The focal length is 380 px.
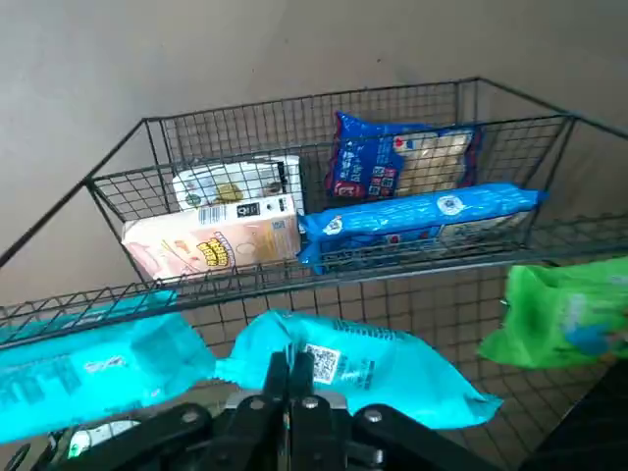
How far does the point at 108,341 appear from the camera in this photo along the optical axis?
162mm

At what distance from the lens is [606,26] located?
0.498 m

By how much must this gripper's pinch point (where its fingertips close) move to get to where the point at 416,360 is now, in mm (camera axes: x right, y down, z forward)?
(52, -1, 8)

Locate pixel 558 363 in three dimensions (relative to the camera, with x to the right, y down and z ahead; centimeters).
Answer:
(12.1, 6.3, 18.7)

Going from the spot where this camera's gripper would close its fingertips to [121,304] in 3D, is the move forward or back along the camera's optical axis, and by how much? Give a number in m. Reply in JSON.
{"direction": "forward", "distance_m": 0.019}

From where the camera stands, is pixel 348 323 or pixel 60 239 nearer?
pixel 348 323

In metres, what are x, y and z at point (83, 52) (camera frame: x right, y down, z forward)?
(-0.287, -0.229, 0.467)

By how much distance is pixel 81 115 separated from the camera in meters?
0.489

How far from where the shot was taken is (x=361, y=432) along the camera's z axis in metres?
0.099

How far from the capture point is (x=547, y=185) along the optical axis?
1.159 feet

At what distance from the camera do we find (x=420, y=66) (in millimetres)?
497

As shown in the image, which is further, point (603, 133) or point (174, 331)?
point (603, 133)

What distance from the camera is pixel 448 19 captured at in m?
0.482

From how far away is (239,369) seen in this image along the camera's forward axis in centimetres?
15.9

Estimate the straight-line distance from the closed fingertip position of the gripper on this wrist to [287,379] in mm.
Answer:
32

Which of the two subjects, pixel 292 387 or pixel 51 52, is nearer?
pixel 292 387

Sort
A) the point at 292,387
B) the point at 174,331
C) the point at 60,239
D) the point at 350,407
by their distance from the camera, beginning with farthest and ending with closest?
the point at 60,239 > the point at 174,331 > the point at 350,407 > the point at 292,387

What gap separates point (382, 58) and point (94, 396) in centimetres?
48.1

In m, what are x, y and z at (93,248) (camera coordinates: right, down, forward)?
(-0.320, 0.017, 0.545)

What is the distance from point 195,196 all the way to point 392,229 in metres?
0.257

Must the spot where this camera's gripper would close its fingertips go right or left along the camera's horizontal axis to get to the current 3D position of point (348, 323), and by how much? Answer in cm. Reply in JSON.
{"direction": "right", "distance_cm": 2.4}

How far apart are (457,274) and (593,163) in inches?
9.97

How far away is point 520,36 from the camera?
49.4cm

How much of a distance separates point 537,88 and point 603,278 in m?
0.434

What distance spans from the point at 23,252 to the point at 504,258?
2.055ft

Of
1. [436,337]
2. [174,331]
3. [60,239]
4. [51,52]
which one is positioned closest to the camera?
[174,331]

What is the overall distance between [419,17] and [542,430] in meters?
0.760
